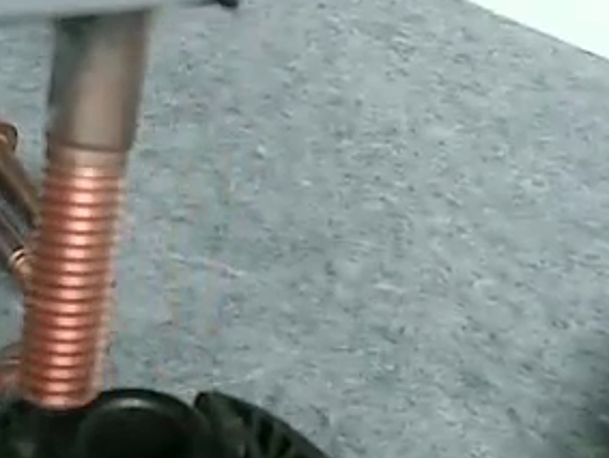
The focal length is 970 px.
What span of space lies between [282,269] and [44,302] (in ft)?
0.637

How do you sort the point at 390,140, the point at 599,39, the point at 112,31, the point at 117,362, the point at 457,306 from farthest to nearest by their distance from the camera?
1. the point at 599,39
2. the point at 390,140
3. the point at 457,306
4. the point at 117,362
5. the point at 112,31

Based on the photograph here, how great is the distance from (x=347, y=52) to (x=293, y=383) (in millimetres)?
195

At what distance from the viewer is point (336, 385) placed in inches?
10.49

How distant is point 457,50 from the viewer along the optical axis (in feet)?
1.439

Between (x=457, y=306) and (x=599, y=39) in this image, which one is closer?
(x=457, y=306)

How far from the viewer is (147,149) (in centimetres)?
33.1

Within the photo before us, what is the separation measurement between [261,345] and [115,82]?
7.13 inches

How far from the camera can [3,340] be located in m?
0.250

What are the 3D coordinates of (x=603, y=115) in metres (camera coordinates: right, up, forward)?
(0.122, 0.047, 0.417)

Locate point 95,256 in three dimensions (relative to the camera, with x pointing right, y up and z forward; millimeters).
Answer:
(-23, -3, 105)

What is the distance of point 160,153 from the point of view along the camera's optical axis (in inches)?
13.00

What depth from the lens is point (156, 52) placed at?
38.4 centimetres

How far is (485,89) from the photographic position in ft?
1.361

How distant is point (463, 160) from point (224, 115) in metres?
0.090

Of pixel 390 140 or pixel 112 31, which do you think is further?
pixel 390 140

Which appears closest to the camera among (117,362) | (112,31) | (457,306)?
(112,31)

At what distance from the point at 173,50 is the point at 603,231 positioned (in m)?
0.176

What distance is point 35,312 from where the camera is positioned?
4.17 inches

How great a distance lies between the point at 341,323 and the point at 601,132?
0.174 metres

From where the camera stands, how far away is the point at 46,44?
370 millimetres

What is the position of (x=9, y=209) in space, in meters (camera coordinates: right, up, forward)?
(-0.090, 0.006, 0.287)

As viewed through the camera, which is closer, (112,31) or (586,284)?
(112,31)
